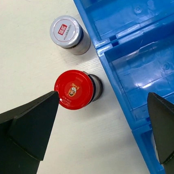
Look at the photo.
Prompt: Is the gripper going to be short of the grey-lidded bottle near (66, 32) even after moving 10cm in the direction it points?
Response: yes

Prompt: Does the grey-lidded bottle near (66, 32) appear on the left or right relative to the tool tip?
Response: left

